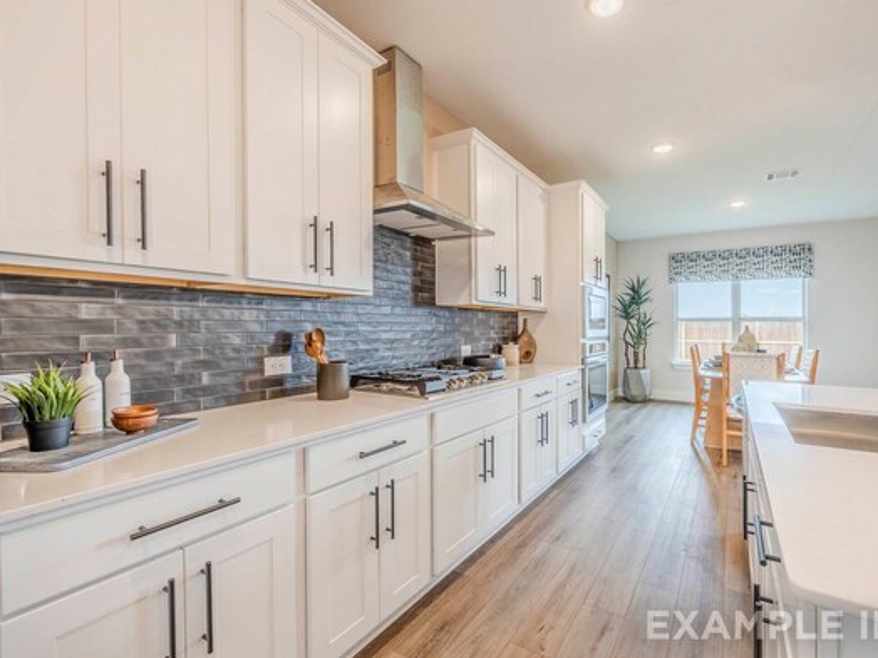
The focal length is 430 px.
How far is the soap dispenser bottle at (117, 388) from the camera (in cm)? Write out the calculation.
Edges: (118, 349), (110, 427)
Real size ≈ 24.0 cm
Size in the image = √((118 − 110)² + (427 − 349)²) = 78 px
Distance = focal length × real size / size in the image = 430 × 24.0 / 78 = 132.3 cm
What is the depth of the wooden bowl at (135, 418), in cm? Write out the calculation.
Edges: (110, 422), (159, 416)
Real size ≈ 13.8 cm
Size in the image = √((159 − 110)² + (422 − 416)²) = 49 px
Distance = focal length × real size / size in the image = 430 × 13.8 / 49 = 121.1 cm
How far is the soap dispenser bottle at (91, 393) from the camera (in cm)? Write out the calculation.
Edges: (89, 352), (89, 434)
Real size ≈ 23.1 cm
Size in the image = 434 − 352 = 82 px
Distance = focal length × real size / size in the image = 430 × 23.1 / 82 = 121.1 cm
